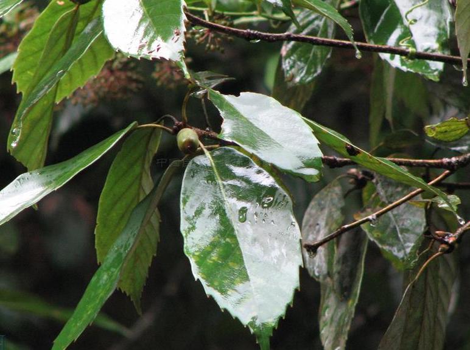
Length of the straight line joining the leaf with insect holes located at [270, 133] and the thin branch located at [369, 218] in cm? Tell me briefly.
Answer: Looks like 11.1 centimeters.
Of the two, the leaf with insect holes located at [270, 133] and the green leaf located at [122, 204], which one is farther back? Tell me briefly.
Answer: Probably the green leaf.
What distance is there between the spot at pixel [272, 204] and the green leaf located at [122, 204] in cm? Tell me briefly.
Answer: approx 13.7 centimeters
